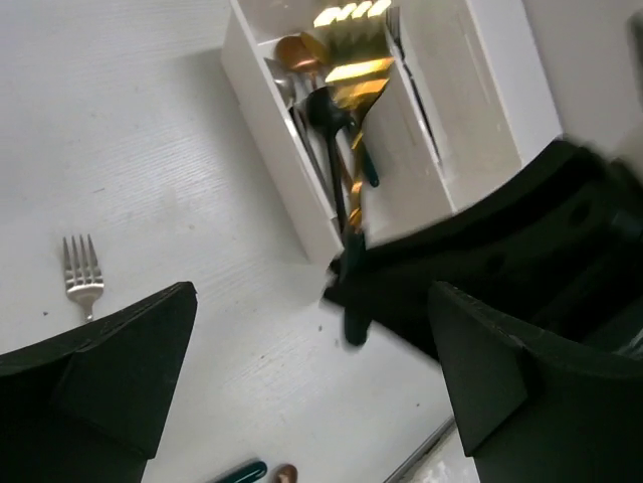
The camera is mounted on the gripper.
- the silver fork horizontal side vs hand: left
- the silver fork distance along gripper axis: 10 cm
